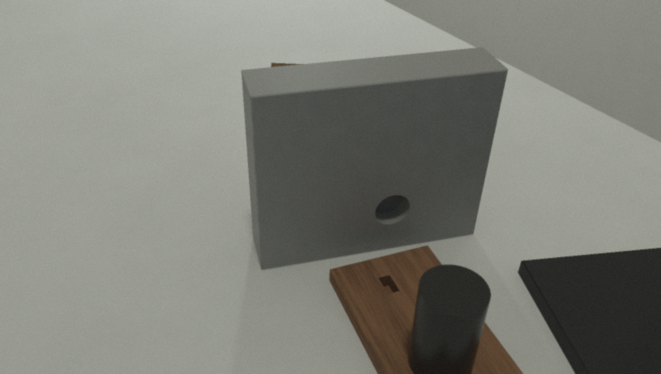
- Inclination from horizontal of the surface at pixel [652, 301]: 0 deg
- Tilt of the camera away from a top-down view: 54 deg
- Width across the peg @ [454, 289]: 26 mm
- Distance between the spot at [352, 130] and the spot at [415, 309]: 82 mm
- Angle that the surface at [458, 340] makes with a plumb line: 0 deg
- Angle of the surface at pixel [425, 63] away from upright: 90 deg
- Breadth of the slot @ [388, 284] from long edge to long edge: 6 mm
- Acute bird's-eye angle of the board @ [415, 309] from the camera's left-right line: 69 deg
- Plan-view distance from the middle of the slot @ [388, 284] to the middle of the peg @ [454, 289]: 46 mm
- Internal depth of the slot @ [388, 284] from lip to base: 7 mm
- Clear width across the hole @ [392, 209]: 18 mm
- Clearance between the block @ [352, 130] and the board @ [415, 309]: 10 mm
